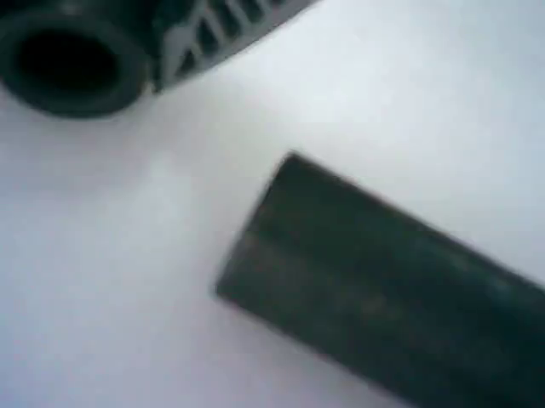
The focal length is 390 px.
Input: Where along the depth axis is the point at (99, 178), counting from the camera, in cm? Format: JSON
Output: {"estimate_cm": 12.5}
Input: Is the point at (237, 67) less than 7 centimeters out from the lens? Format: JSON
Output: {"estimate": false}
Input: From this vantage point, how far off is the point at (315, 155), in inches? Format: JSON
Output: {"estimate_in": 4.5}
